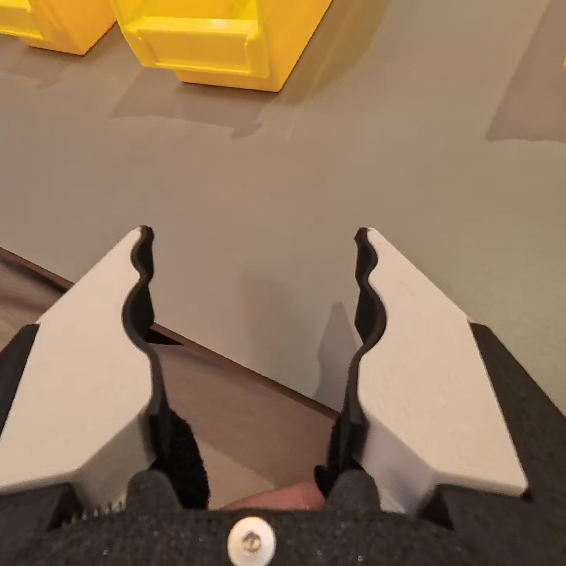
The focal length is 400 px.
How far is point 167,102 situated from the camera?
275 millimetres

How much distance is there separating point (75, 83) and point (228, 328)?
26.1cm

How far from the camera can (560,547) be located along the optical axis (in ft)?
0.18

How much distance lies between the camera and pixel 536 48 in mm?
231

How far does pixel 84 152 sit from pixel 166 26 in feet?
0.33

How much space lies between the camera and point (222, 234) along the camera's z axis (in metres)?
0.21

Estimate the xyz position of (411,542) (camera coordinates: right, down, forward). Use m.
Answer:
(0.016, 0.032, 0.052)

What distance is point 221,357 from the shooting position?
0.18 metres

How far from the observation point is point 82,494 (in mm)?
62

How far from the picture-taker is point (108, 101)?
0.29 meters

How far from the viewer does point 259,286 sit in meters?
0.20

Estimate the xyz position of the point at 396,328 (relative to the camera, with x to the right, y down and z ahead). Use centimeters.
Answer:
(2.5, 1.0, 9.0)

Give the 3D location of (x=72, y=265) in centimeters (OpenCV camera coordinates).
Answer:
(-12.3, -1.0, 22.4)

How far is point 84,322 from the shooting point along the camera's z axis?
8.7 centimetres
